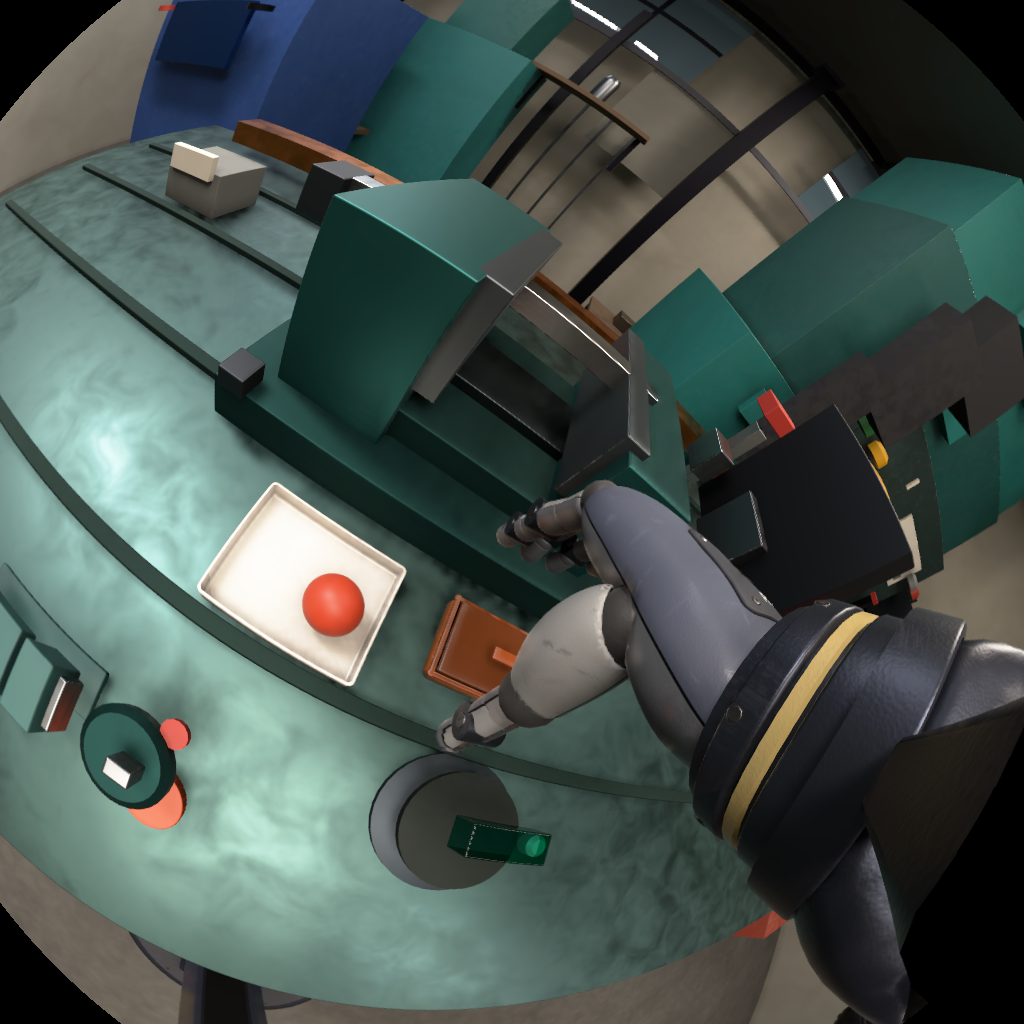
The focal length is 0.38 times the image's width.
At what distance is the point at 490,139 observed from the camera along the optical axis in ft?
6.000

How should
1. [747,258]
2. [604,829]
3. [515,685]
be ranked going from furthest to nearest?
[747,258] > [604,829] > [515,685]

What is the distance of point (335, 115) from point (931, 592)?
582.4 cm

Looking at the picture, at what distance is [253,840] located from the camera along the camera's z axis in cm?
18.5

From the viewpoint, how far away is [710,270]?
2.775 m

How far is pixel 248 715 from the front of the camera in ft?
0.788

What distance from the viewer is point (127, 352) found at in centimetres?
26.9

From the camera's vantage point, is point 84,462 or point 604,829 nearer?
point 84,462

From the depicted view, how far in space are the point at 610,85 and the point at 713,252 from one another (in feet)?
6.042

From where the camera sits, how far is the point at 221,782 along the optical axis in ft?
0.646

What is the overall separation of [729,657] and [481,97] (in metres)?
2.824

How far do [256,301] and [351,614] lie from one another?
46.2 cm

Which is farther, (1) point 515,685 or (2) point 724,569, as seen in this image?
(1) point 515,685

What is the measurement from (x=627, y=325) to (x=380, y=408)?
7.929 feet

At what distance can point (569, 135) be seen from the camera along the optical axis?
2.174 metres

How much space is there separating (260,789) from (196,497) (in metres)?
0.270

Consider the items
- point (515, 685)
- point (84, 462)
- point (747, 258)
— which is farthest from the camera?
point (747, 258)

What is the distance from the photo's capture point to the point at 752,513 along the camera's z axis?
0.363 metres

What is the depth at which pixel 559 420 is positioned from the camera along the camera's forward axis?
47.3 centimetres

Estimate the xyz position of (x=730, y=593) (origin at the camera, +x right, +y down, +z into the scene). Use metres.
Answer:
(0.051, 0.019, 0.080)

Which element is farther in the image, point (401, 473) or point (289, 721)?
point (401, 473)

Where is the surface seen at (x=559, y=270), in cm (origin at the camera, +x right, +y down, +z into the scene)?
(45.5, -231.4, 320.8)

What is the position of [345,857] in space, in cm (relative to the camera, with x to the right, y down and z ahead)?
(-14.5, 30.1, 22.0)
